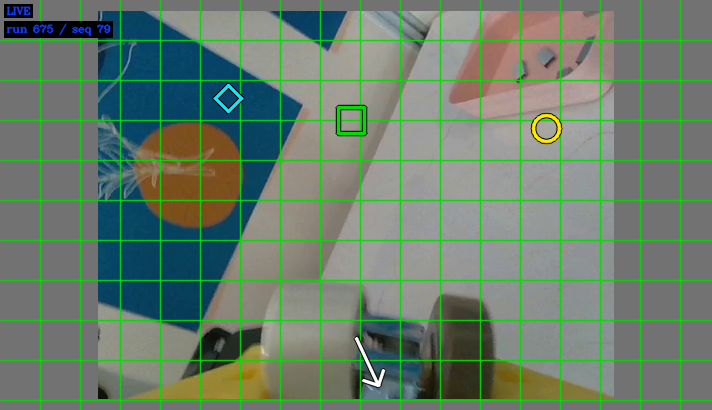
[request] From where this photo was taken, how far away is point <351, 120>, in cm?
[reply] The camera is 77.1 centimeters from point <351, 120>.
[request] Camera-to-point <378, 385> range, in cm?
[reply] It's roughly 7.5 centimeters from the lens.
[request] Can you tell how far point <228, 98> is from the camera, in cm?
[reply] Close to 68.3 centimeters.
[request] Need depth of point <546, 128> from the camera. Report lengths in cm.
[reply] Close to 38.5 centimeters.
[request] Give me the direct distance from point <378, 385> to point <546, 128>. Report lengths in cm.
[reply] About 37.0 centimeters apart.
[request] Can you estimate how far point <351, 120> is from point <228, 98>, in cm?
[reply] ~21.5 centimeters
